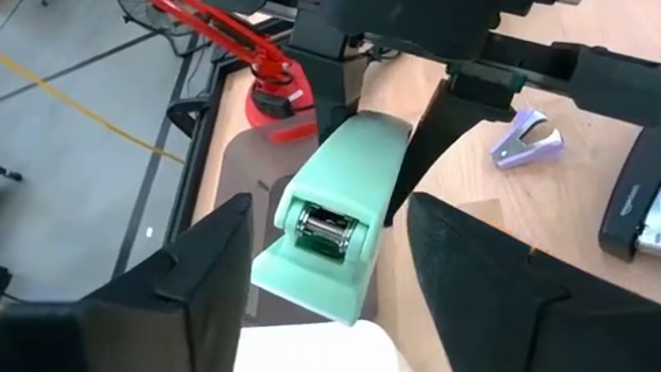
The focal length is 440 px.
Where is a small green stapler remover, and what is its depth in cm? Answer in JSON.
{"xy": [313, 268], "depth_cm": 12.6}
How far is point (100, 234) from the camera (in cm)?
206.2
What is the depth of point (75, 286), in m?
1.936
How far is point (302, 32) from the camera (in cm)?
18.3
